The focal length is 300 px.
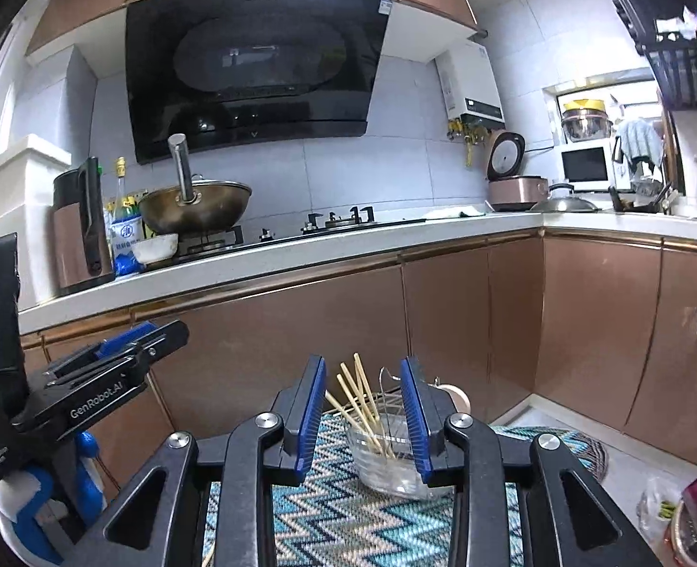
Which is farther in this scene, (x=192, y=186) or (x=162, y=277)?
(x=192, y=186)

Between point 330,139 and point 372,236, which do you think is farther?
point 330,139

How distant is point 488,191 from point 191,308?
57.20 inches

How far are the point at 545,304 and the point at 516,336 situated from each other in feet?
0.594

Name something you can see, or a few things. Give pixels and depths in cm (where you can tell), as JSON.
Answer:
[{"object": "wire basket", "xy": [395, 394]}, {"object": "glass jar", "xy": [388, 461]}, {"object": "chopsticks", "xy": [359, 406], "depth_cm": 38.8}]

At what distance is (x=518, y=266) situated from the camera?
31.90 inches

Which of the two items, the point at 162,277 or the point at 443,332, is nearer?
the point at 162,277

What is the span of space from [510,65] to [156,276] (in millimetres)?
1918

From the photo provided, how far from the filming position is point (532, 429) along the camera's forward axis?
384mm

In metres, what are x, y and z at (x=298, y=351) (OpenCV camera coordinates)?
(-0.100, 0.136, 0.574)

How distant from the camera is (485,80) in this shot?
1.188 meters

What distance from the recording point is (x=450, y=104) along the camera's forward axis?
4.032 feet

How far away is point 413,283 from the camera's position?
65.6 centimetres

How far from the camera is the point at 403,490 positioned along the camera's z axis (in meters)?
0.319

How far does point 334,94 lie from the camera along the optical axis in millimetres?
913

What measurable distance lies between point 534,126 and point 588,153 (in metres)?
0.369

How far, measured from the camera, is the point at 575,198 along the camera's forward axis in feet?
2.603

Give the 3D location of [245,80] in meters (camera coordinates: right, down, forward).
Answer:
(-0.316, -0.608, 0.696)
